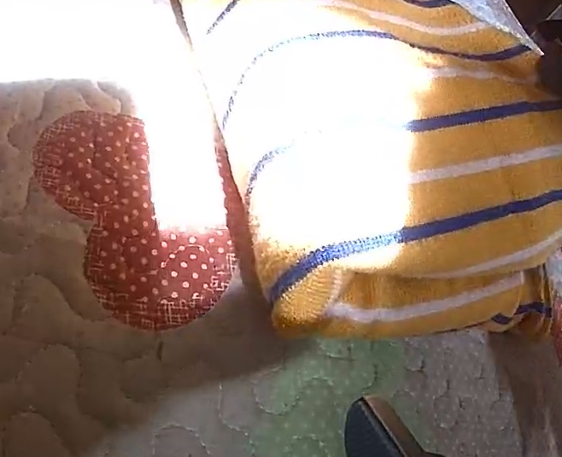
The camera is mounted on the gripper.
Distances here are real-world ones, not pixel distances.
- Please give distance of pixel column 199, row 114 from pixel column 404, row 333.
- 5.2in
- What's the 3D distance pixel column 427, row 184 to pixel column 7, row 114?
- 6.5in
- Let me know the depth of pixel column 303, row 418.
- 7.1in
